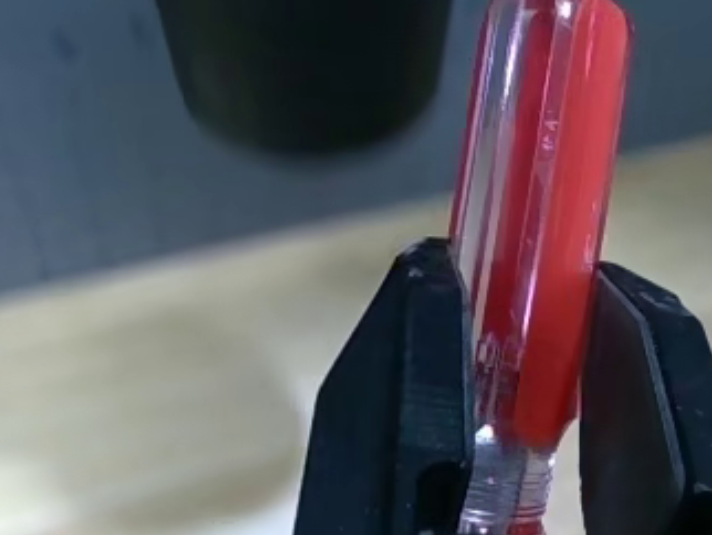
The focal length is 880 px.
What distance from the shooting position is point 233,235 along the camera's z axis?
1.283 feet

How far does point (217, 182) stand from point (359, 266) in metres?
0.095

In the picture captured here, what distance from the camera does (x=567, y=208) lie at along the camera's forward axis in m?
0.116

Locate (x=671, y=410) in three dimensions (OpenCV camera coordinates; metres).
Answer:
(0.034, 0.015, 0.090)

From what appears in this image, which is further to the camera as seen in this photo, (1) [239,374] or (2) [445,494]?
(1) [239,374]

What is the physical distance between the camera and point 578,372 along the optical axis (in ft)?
0.391

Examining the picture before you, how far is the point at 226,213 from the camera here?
1.234 ft

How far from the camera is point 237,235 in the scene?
1.288 ft

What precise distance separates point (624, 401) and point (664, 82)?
361 millimetres

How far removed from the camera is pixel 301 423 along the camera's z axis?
1.258 ft

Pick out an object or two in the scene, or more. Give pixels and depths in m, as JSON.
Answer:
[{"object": "red-handled screwdriver", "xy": [536, 237], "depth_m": 0.117}]

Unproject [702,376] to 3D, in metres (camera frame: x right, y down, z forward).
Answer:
(0.040, 0.013, 0.096)

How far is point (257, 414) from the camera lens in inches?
15.17

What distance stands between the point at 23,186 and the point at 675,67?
0.299 meters

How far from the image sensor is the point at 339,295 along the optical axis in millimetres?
418

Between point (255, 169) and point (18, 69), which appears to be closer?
point (18, 69)
